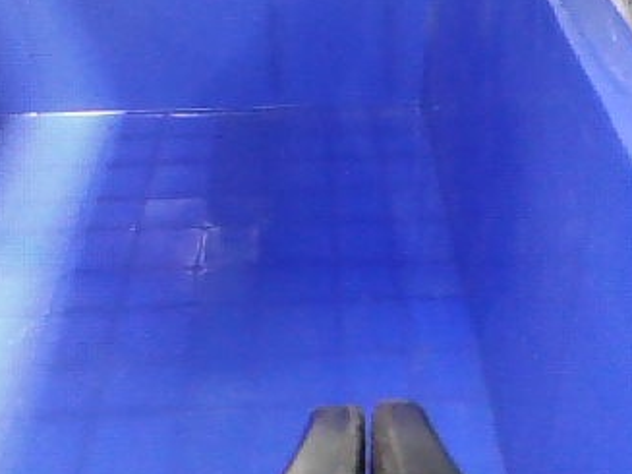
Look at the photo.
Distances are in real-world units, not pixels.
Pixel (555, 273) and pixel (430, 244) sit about 17.9 cm from each other.
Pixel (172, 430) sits 36.0 cm from the camera.
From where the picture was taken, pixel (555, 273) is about 27.2 cm away.
